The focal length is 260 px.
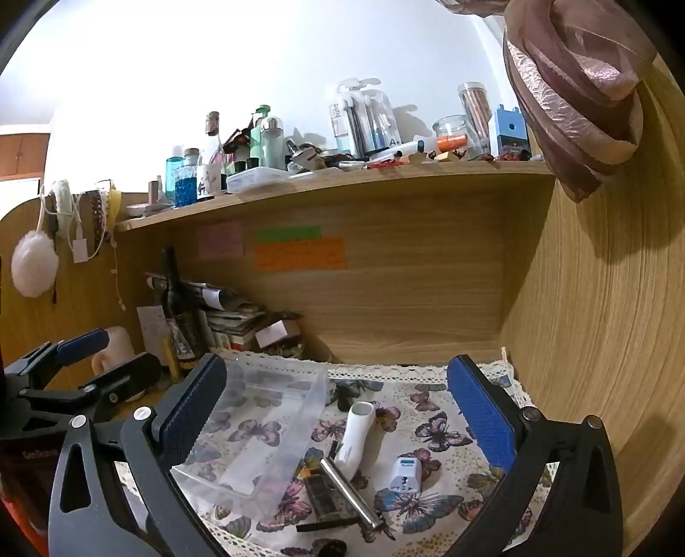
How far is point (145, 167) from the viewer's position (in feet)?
2.100

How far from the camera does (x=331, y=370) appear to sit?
48.4cm

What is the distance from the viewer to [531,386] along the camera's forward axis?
285 mm

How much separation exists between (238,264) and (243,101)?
1.366 ft

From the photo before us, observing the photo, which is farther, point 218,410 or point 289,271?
point 289,271

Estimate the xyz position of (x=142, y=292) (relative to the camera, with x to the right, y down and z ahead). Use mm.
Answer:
(-453, 20, 501)

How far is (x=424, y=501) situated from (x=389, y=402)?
0.651 feet

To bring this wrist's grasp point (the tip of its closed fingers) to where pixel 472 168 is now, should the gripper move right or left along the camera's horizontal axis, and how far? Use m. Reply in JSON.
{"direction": "right", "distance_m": 0.146}

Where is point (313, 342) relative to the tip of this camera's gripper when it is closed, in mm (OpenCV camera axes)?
(-51, 96, 453)

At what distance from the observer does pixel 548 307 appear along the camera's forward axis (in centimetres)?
25.9

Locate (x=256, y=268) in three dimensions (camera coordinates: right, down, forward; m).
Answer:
(-0.180, -0.035, 0.580)

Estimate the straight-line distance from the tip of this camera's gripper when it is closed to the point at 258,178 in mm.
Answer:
241

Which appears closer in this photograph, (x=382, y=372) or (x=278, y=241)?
(x=382, y=372)

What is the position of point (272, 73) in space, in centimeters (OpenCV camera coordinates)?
(-15.5, -51.4, 48.2)

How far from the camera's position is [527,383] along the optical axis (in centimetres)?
29.9

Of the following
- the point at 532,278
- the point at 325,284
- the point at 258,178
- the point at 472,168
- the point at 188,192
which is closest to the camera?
the point at 472,168

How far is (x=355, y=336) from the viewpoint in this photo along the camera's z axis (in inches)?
21.74

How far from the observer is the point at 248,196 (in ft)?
1.020

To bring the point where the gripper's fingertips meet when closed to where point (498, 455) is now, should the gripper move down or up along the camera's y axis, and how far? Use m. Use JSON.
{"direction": "down", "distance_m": 0.017}

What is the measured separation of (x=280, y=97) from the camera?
0.493 meters

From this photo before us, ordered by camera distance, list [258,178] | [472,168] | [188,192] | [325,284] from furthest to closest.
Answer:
[325,284]
[188,192]
[258,178]
[472,168]

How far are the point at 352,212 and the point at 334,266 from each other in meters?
0.115

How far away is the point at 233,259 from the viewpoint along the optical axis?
59.2 centimetres

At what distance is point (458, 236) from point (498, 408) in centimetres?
44.6

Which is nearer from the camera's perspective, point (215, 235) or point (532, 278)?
point (532, 278)

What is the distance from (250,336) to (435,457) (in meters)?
0.410

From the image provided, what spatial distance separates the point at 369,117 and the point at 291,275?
0.359 meters
